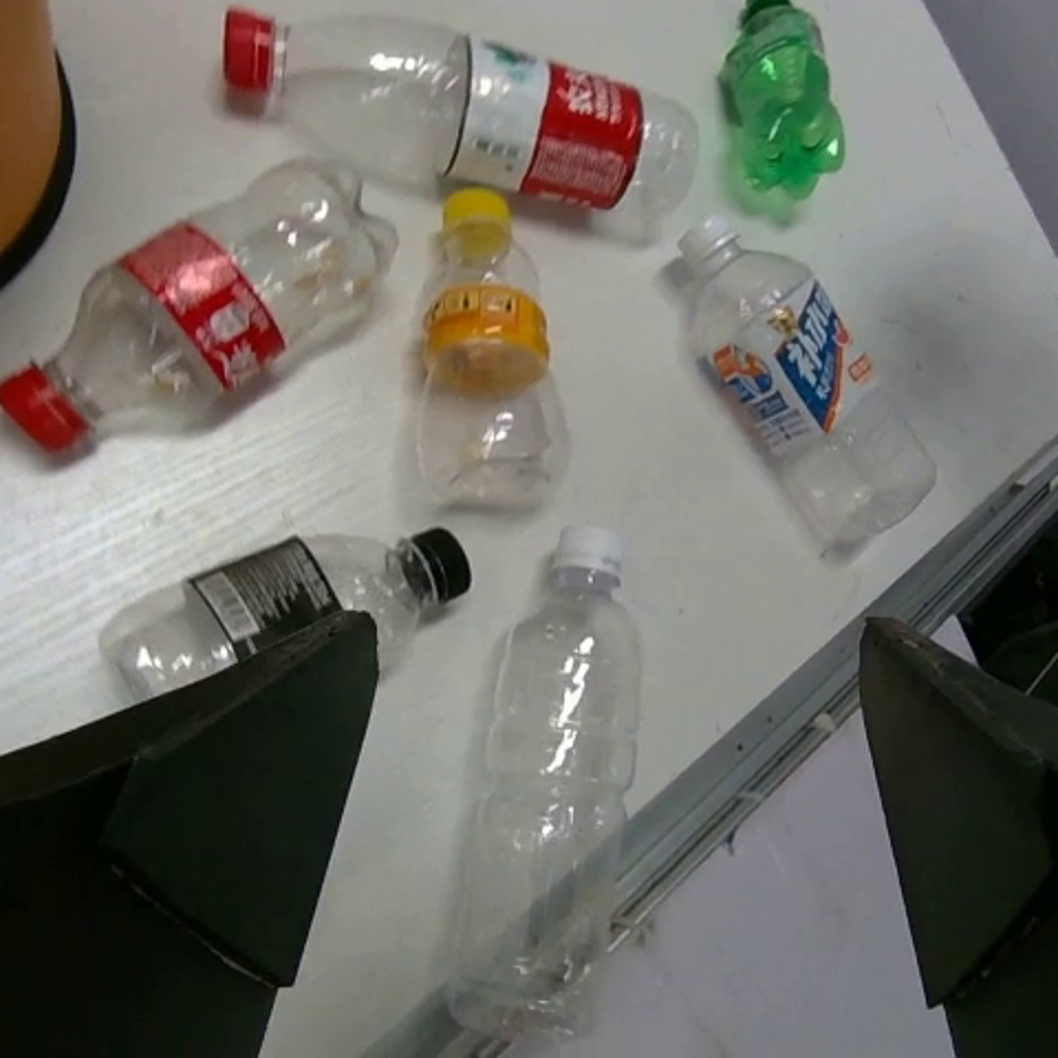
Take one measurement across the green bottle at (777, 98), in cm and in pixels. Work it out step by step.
Real size ≈ 6.0 cm
Edges: (729, 105), (827, 92)
Apparent size = √((827 − 729)² + (105 − 92)²) = 99 px
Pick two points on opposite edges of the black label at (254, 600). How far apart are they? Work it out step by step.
Real size ≈ 4.0 cm
Edges: (216, 619), (321, 567)
Apparent size = √((321 − 216)² + (619 − 567)²) = 117 px
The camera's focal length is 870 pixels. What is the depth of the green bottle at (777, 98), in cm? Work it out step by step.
Distance from the camera = focal length × real size ÷ apparent size = 870 × 6.0 ÷ 99 = 52.7 cm
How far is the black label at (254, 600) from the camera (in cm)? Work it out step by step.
Distance from the camera = focal length × real size ÷ apparent size = 870 × 4.0 ÷ 117 = 29.7 cm
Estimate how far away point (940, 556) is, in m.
0.571
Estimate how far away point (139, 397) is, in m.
0.336
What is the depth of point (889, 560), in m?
0.546
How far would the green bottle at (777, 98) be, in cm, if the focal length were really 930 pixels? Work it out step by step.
Distance from the camera = focal length × real size ÷ apparent size = 930 × 6.0 ÷ 99 = 56.4 cm
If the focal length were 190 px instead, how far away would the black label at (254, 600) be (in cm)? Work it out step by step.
Distance from the camera = focal length × real size ÷ apparent size = 190 × 4.0 ÷ 117 = 6.5 cm
